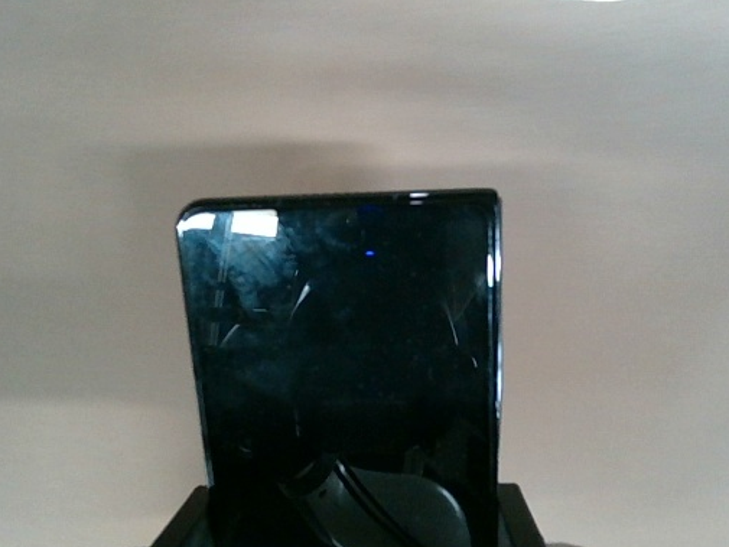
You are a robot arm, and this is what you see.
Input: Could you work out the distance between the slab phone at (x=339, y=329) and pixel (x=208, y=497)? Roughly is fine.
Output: Roughly 0.06 meters.
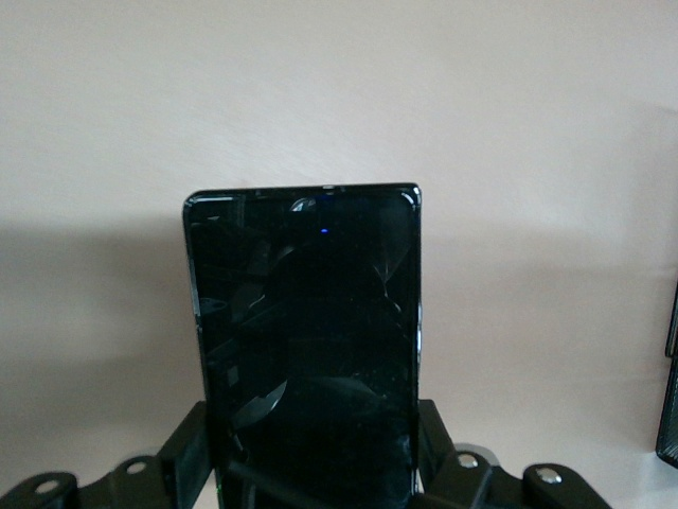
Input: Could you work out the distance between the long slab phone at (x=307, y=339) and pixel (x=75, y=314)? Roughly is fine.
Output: Roughly 0.16 meters.
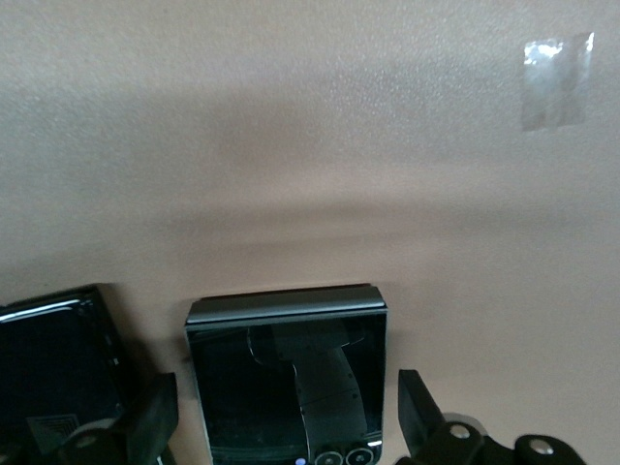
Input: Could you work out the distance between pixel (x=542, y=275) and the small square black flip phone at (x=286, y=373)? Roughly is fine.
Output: Roughly 0.11 meters.
